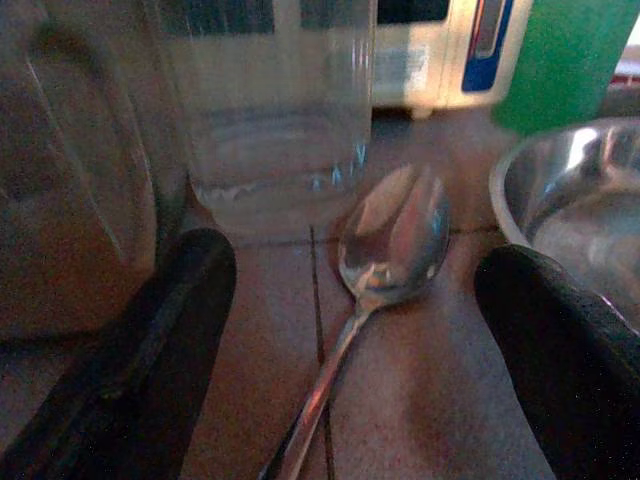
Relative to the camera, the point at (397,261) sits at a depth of 6.2 inches.
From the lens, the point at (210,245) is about 3.6 inches away.
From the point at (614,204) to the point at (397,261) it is 4.0 inches.
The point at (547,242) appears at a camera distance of 6.6 inches.
